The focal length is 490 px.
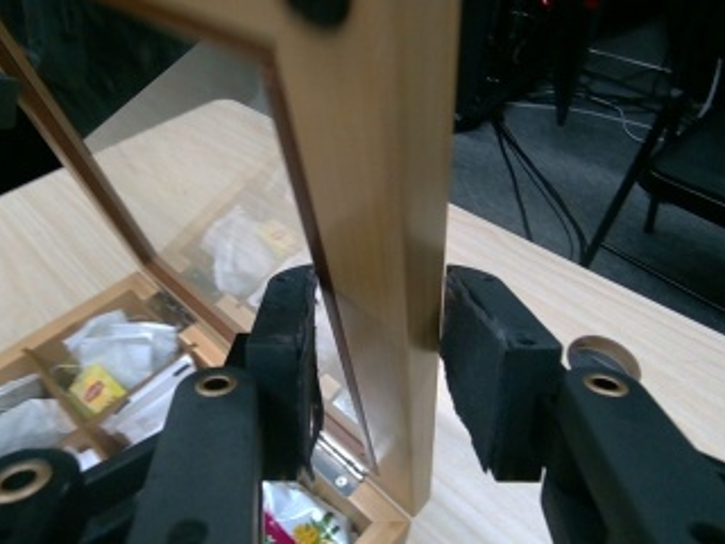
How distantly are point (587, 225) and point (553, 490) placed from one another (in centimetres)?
150.0

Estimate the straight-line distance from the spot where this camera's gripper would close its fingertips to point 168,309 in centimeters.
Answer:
22.2

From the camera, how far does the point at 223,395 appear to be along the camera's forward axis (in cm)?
6.4

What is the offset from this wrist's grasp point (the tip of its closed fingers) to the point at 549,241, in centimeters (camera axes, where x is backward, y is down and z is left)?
(-128.0, -9.1, -51.3)

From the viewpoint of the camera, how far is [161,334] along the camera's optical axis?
0.937ft

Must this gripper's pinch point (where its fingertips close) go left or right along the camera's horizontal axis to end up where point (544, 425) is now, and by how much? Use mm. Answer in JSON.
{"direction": "right", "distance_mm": 23}

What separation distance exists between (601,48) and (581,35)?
56.2 cm

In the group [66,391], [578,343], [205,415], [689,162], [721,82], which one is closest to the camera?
[205,415]

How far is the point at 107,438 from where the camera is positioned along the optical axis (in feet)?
0.819

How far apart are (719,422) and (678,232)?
4.166 ft

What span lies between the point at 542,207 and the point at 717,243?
45.7cm

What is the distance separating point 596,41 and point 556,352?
239.5 centimetres

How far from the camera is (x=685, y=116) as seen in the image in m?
1.868

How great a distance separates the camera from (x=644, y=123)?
1.831 metres

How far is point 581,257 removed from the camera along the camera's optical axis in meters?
1.347

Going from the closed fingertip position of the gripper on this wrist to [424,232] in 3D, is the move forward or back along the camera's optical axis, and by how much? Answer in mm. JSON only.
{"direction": "back", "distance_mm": 38}

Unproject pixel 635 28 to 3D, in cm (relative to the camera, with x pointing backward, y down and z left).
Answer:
(-195.1, -94.5, -105.4)

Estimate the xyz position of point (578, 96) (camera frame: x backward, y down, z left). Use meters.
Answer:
(-1.945, -0.681, -0.835)

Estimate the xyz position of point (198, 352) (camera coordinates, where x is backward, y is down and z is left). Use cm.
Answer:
(-27.4, 4.6, 9.3)

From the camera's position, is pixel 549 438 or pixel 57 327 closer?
pixel 549 438

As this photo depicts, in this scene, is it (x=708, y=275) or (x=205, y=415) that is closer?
(x=205, y=415)

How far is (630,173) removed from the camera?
1012 millimetres

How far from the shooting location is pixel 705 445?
0.324 meters

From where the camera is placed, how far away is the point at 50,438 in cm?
25.5

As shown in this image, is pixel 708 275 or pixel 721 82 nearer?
pixel 708 275

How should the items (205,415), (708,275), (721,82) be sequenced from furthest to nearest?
(721,82)
(708,275)
(205,415)

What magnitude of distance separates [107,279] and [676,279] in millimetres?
1333
